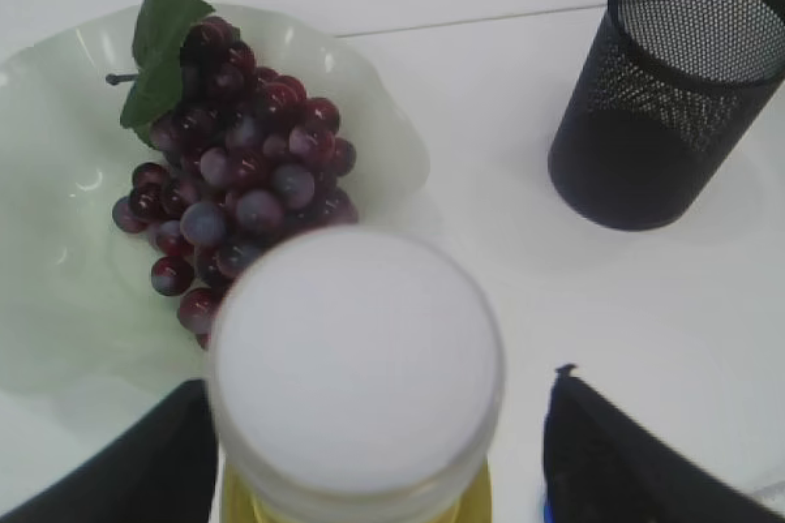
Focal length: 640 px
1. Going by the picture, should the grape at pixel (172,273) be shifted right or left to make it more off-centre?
Left.
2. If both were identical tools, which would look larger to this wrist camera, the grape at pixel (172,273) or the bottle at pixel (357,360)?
The bottle.
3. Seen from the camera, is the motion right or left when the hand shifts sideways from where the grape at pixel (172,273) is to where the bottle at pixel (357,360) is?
Right.
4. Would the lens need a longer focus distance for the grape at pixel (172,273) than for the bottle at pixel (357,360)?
Yes.
